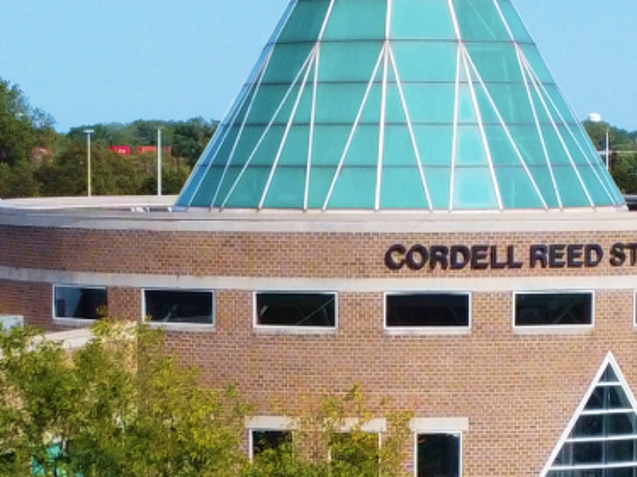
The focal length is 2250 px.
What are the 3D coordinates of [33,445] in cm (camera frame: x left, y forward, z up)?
(418, 3299, -306)

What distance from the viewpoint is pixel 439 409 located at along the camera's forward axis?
42639 millimetres

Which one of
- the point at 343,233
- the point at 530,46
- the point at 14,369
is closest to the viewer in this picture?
the point at 14,369

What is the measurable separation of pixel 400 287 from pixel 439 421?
2624 mm

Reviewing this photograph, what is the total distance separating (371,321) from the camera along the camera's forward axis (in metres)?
42.4

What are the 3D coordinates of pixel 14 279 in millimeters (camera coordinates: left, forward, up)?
(6191, 45830, -827)

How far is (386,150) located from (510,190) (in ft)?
8.59

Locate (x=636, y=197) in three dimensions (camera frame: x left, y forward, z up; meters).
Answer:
(-8.81, 65.45, 1.13)

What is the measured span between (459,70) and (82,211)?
876cm

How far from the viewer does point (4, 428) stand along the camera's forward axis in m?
33.1

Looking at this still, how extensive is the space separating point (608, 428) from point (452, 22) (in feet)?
31.4

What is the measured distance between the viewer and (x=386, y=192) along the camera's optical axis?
46.0 m

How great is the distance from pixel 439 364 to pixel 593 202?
26.0 ft

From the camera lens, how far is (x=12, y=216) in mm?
46167

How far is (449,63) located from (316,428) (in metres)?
10.4

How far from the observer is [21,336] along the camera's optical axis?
114 feet

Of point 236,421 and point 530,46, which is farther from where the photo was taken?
point 530,46

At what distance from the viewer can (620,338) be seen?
4374 cm

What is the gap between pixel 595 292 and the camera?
43339 millimetres

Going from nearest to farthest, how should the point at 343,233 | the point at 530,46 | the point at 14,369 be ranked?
the point at 14,369, the point at 343,233, the point at 530,46

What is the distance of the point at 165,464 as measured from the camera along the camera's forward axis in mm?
33702

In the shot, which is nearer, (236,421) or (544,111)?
(236,421)

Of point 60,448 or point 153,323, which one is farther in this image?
point 153,323
